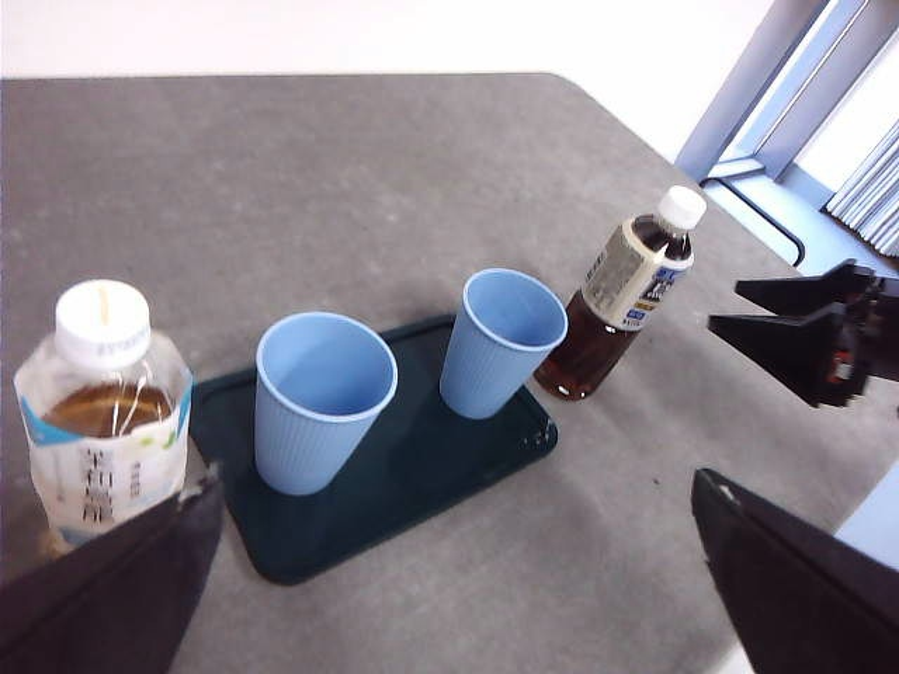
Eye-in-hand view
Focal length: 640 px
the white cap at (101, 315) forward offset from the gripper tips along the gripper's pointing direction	11.5 centimeters
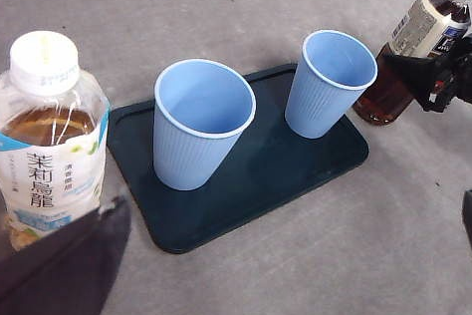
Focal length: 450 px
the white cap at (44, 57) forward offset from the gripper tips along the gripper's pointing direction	11.4 centimeters
